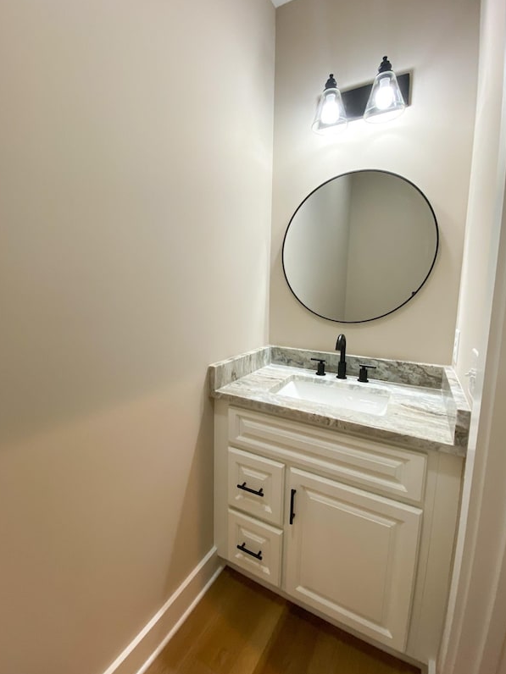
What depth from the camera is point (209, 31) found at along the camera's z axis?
1.10 metres

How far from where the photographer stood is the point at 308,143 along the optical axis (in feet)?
4.95

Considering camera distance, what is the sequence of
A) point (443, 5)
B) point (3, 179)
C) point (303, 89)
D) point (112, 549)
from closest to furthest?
point (3, 179)
point (112, 549)
point (443, 5)
point (303, 89)

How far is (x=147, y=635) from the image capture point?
1.08 metres

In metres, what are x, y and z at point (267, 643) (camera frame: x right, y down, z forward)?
(0.05, 1.16, 1.17)

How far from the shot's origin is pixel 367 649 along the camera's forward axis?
1.15m

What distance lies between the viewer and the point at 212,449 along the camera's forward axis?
1346 millimetres

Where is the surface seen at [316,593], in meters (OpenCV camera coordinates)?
(0.24, 0.98, 1.18)

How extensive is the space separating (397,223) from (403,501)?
1.15 meters

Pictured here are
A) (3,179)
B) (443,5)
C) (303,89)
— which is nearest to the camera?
(3,179)

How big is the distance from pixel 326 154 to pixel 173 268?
103 centimetres

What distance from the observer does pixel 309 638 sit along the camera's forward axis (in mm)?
1191

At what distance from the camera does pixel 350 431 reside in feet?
3.34

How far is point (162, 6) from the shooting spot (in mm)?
904

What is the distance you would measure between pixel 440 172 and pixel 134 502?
175 cm

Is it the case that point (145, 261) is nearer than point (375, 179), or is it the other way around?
point (145, 261)

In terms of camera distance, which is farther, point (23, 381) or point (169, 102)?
point (169, 102)

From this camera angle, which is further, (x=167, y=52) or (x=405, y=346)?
(x=405, y=346)

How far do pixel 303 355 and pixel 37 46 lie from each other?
144cm

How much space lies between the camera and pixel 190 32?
1.01 metres

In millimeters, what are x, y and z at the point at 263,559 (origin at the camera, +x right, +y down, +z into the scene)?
(42, 918, 1268)

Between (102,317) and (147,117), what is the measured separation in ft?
2.06

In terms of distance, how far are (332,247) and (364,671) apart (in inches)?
67.1
